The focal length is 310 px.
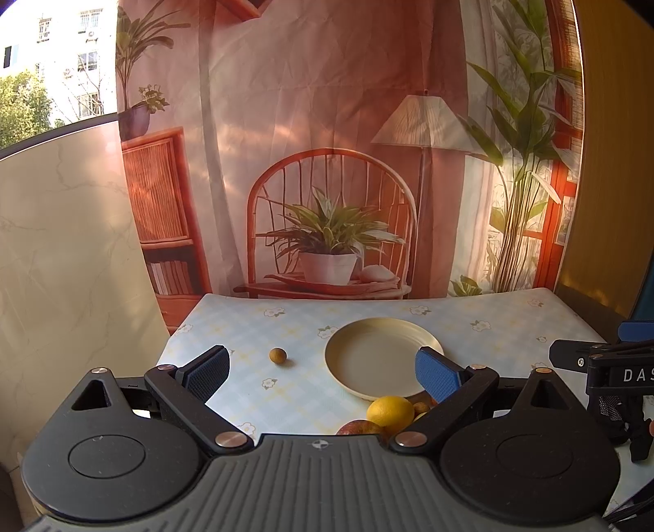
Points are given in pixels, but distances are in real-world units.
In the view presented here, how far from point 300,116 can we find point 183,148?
0.283m

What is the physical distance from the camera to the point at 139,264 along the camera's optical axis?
0.934m

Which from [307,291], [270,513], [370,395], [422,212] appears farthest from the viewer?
[307,291]

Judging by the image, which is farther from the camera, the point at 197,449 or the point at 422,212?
the point at 422,212

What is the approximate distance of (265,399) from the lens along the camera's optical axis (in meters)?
0.444

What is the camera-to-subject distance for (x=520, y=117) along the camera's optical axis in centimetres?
55.5

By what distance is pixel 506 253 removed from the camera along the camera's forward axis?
72.8 centimetres

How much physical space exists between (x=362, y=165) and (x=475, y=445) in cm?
65.0

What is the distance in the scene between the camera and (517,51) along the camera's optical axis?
46.9 centimetres

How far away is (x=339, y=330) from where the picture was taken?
58.9cm

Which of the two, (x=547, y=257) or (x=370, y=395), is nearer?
(x=370, y=395)

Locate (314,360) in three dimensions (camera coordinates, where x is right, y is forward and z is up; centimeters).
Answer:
(-1.1, 51.7, -14.2)

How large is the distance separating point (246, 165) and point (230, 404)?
19.60 inches

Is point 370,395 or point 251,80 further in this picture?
point 251,80

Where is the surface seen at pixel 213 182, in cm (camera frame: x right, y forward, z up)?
(-25.3, 66.6, 22.5)

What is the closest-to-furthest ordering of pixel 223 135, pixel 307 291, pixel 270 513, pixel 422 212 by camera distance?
pixel 270 513, pixel 223 135, pixel 422 212, pixel 307 291

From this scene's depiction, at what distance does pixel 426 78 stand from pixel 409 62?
0.052 m

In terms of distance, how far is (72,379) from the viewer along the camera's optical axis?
76.8 cm

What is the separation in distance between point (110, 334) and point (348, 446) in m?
1.140

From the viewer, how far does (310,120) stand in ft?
1.948

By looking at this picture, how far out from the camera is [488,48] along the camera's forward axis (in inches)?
18.69

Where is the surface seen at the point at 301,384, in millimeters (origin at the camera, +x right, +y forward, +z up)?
(-32, 470, -169)

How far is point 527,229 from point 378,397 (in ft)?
2.096
